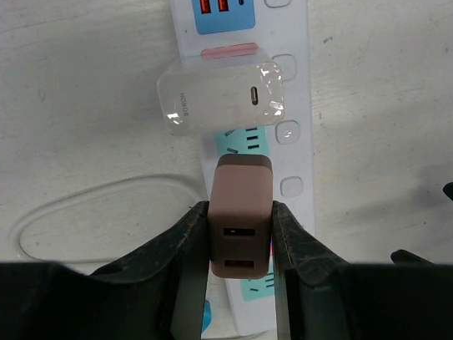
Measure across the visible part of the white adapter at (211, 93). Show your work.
Real span: about 5.4 cm
Edges: (160, 100), (282, 84)
Span in the image = sqrt((282 - 160)^2 + (100 - 84)^2) = 123 px
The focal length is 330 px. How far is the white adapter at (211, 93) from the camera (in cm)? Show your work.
Depth = focal length * real span / span in the image = 330 * 5.4 / 123 = 14.5 cm
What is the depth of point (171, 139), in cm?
23.8
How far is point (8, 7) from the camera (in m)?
0.189
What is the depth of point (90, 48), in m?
0.205
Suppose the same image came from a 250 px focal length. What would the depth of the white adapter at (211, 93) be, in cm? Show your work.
Depth = focal length * real span / span in the image = 250 * 5.4 / 123 = 11.0 cm
